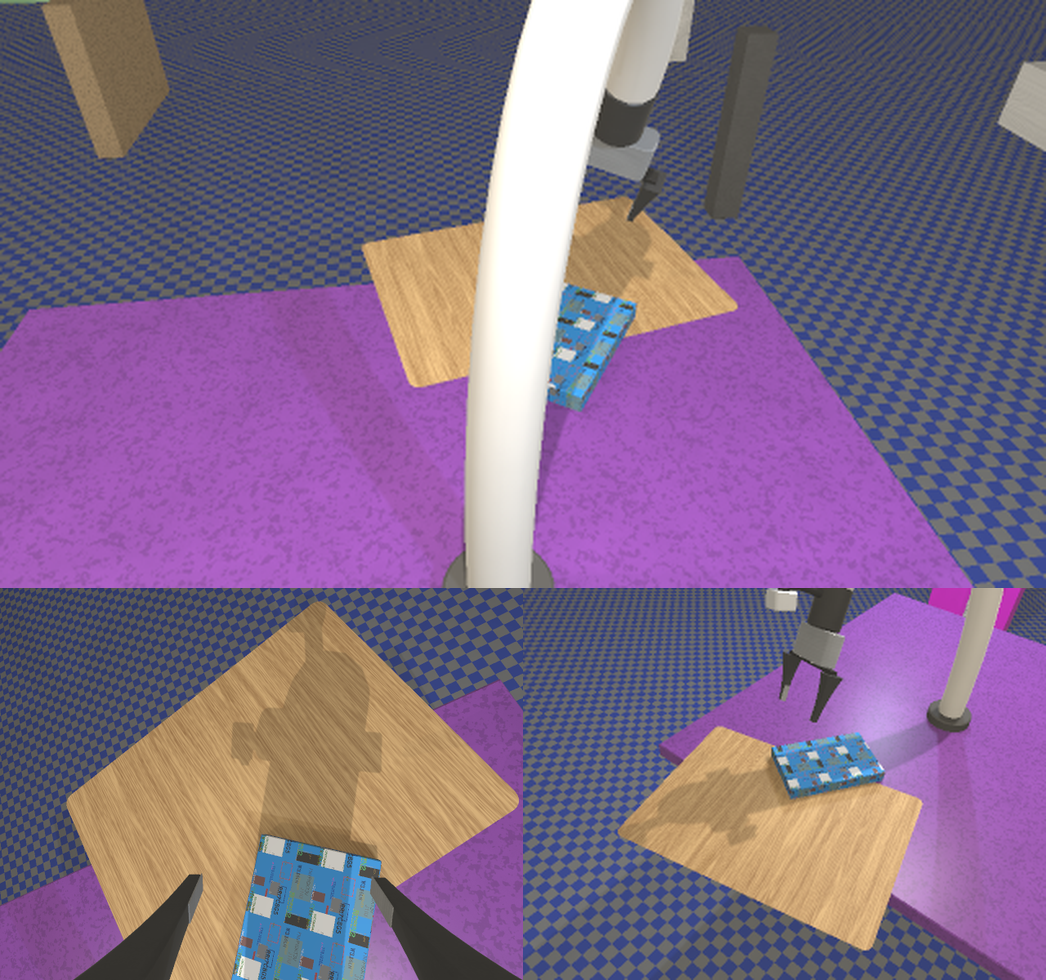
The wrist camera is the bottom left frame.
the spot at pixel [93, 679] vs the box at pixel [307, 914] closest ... the box at pixel [307, 914]
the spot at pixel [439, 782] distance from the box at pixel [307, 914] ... 0.179 metres
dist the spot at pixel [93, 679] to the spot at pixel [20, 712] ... 0.441 metres
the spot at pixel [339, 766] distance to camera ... 0.299 metres
